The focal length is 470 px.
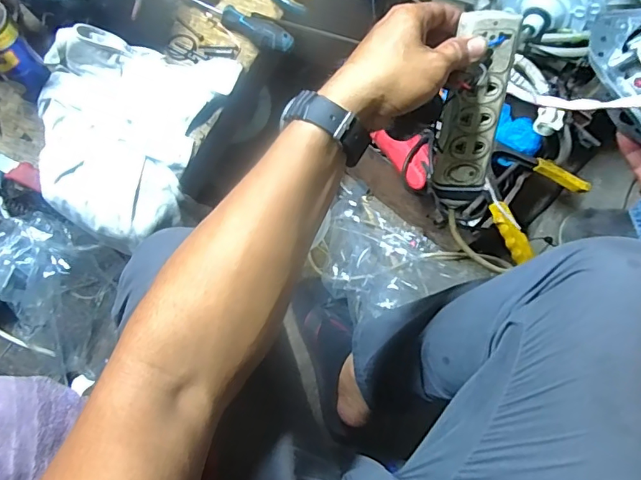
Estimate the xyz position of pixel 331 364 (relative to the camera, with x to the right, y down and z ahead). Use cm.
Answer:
(1.1, 20.0, 79.1)

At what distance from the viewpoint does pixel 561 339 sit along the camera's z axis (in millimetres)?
422

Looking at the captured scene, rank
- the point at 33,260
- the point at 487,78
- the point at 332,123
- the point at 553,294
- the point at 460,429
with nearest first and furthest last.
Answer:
the point at 332,123 < the point at 487,78 < the point at 553,294 < the point at 460,429 < the point at 33,260

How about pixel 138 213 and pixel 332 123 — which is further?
pixel 138 213

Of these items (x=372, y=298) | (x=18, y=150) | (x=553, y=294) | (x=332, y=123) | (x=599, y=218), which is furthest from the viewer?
(x=599, y=218)

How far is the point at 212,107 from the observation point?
59.3cm

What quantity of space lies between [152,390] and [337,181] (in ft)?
0.64

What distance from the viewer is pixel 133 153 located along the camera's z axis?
1.828 ft

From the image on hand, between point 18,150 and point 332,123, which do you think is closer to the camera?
point 332,123

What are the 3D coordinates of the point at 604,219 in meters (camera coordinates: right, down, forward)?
(0.501, -0.043, 0.908)

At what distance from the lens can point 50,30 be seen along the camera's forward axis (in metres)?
0.54

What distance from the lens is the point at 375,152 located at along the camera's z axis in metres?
0.85

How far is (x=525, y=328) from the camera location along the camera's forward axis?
1.474 ft

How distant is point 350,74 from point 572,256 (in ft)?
0.88

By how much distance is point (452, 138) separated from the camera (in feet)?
1.42

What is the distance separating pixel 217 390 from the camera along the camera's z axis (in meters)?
0.33

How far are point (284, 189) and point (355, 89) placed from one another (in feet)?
0.29

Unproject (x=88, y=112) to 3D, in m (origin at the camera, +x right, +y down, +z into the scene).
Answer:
(-0.298, -0.165, 0.553)

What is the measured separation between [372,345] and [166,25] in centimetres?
54.0

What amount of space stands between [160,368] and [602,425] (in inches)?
13.54

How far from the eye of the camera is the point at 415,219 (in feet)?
2.93

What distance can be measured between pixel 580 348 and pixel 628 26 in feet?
0.93
